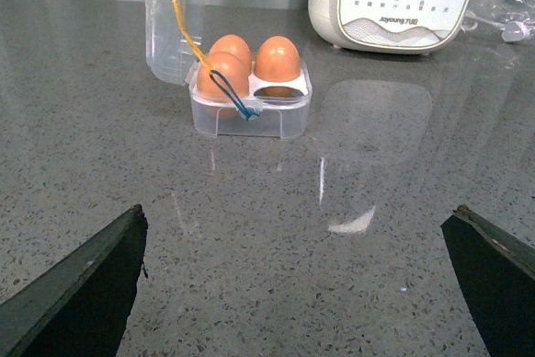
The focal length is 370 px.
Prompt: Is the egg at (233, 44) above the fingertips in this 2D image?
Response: Yes.

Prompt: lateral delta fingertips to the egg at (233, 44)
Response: Maybe 3.4 centimeters left.

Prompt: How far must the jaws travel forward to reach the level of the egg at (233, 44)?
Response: The egg at (233, 44) is 24.1 centimeters ahead.

